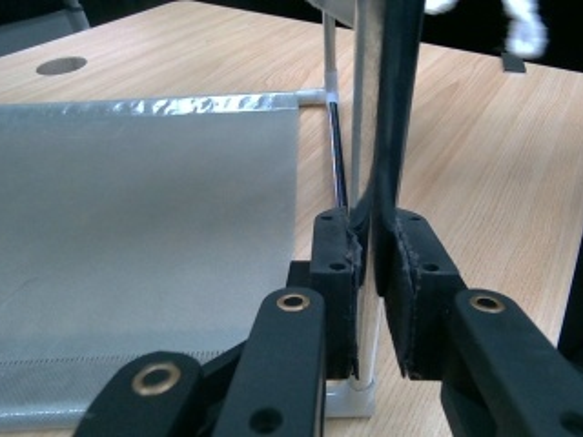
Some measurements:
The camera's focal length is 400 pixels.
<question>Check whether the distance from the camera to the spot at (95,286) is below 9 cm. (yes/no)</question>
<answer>no</answer>
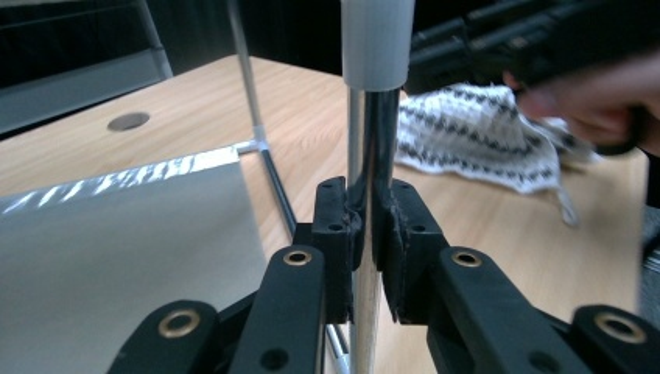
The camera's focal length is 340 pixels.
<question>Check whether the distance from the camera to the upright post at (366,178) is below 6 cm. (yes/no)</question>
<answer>no</answer>
